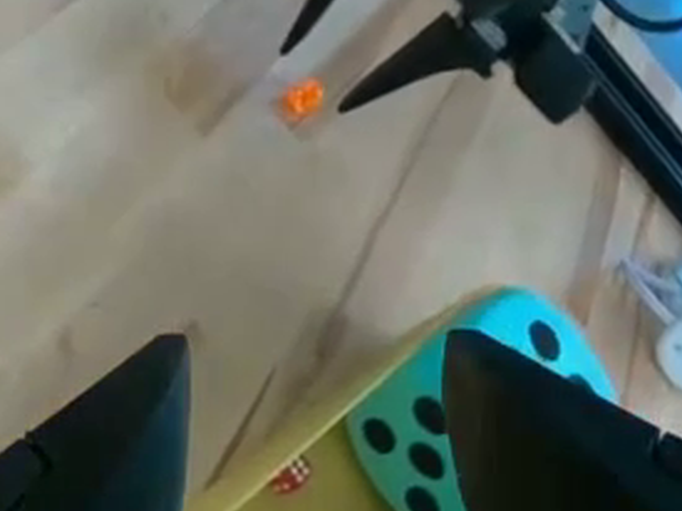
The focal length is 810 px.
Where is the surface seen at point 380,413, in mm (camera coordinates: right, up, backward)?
(15, -65, -340)

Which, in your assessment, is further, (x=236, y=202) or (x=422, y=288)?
(x=422, y=288)

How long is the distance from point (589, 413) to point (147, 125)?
306mm

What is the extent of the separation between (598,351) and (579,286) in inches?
1.74

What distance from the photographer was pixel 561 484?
78mm

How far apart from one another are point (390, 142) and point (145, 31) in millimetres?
161

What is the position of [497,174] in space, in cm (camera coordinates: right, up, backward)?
(10.0, 5.3, -54.3)

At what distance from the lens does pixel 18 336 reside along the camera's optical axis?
0.283m

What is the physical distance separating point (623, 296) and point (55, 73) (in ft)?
1.387

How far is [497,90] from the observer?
58.7cm

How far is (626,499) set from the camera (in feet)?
0.222

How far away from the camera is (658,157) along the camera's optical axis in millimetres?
683

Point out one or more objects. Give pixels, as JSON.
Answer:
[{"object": "tiny red die", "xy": [283, 475]}]

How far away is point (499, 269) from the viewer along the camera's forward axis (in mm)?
504

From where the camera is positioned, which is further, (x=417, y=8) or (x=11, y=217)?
(x=417, y=8)

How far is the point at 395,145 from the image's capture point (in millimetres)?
480

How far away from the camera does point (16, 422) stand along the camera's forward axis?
271mm

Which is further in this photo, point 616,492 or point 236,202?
point 236,202
